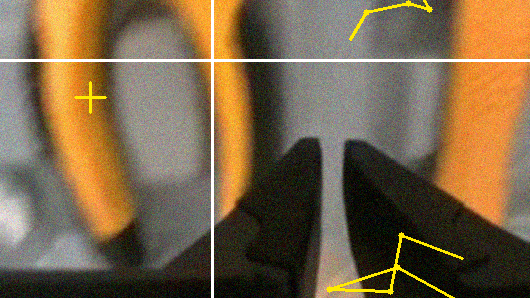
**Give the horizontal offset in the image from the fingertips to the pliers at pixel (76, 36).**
left: 0.06 meters

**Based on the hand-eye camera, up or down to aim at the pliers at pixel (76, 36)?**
up

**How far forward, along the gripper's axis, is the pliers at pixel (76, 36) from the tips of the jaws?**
0.01 meters

